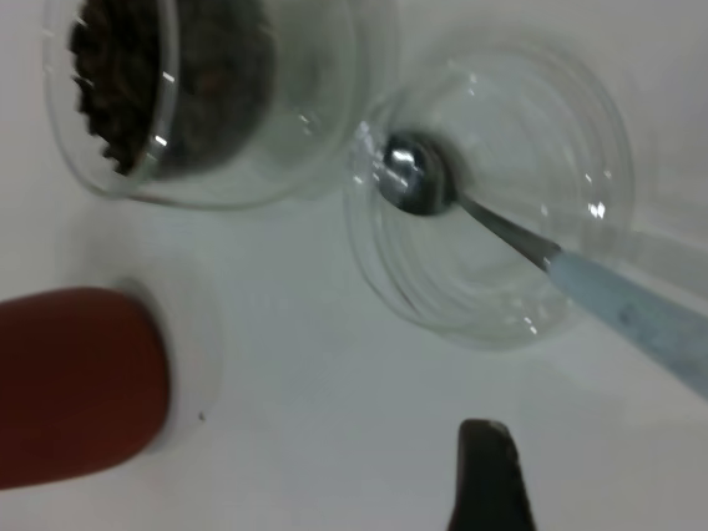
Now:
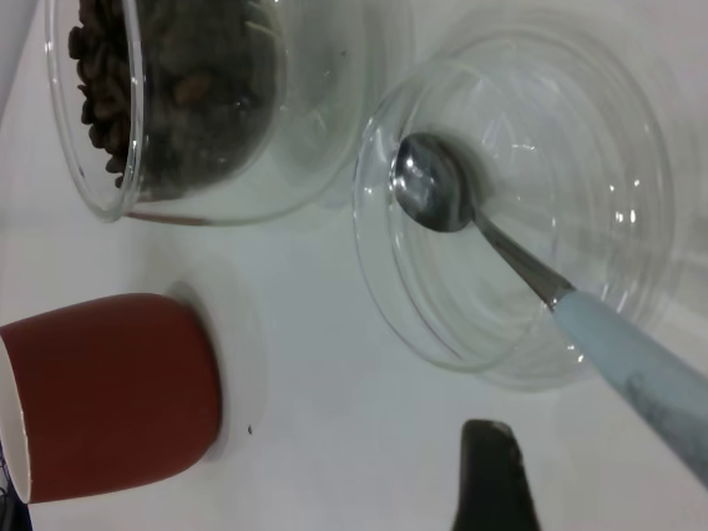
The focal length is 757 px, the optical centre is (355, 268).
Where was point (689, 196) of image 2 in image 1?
[648, 180]
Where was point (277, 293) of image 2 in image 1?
[242, 281]
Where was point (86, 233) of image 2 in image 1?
[10, 233]
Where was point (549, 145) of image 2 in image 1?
[527, 140]
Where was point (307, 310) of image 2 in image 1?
[275, 296]
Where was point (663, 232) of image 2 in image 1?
[625, 210]
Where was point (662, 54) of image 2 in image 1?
[628, 67]
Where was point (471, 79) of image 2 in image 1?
[456, 84]
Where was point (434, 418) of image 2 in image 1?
[405, 385]
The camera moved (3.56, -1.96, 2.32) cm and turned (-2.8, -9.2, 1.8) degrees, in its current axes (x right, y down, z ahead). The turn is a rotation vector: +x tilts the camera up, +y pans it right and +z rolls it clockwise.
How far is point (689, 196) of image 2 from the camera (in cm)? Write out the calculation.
Match in image 1: (648, 180)
Lens distortion: small
Corrected for the turn = (648, 180) rotated by (2.8, 9.2, -1.8) degrees = (797, 121)
Parallax in x = 797 - 689 = 108 px
Pixels from centre = 797 - 355 = 442 px
Depth = (focal length * move right - pixels from centre * move ahead) / parallax = (757 * 3.56 - 442 * 2.32) / 108 = (2694.92 - 1025.44) / 108 = 1669.48 / 108 = 15.5 cm
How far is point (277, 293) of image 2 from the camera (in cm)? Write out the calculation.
Match in image 1: (242, 281)
Lens distortion: small
Corrected for the turn = (242, 281) rotated by (2.8, 9.2, -1.8) degrees = (364, 246)
Parallax in x = 364 - 277 = 87 px
Pixels from centre = 364 - 355 = 9 px
Depth = (focal length * move right - pixels from centre * move ahead) / parallax = (757 * 3.56 - 9 * 2.32) / 87 = (2694.92 - 20.88) / 87 = 2674.04 / 87 = 30.7 cm
